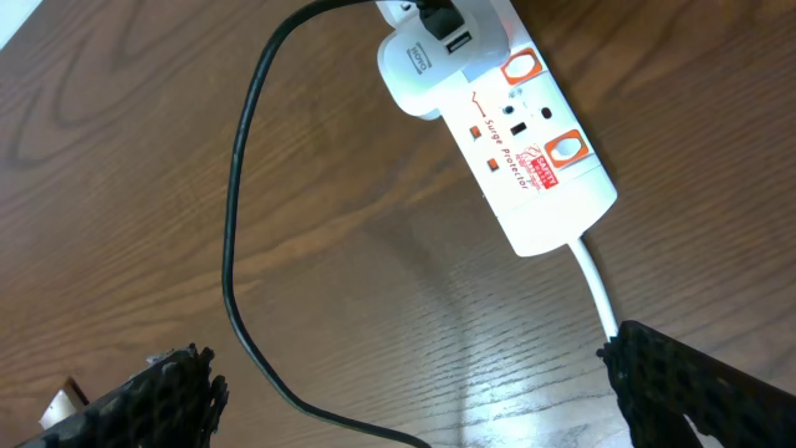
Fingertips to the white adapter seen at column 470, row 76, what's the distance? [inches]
approximately 6.5 inches
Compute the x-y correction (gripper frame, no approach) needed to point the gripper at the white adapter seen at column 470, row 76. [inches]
right: 1.5 inches, then up: 2.1 inches
